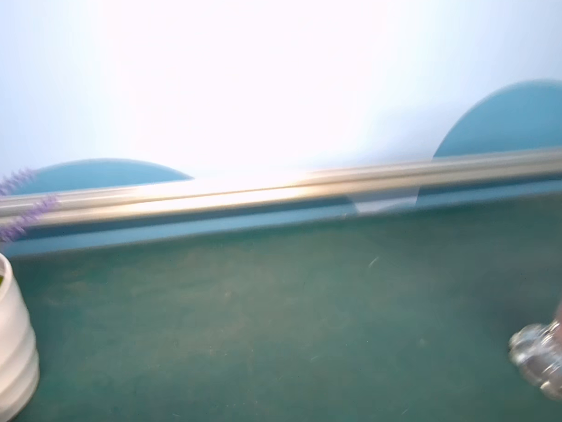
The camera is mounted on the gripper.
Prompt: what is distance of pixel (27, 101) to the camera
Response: 341 millimeters.

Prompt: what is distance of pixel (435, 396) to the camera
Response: 285 millimeters.

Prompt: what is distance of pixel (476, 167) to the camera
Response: 532 millimeters.

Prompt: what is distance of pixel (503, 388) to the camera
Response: 300 millimeters.

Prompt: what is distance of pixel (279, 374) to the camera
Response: 283 millimeters.

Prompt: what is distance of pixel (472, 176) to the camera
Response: 526 millimeters.

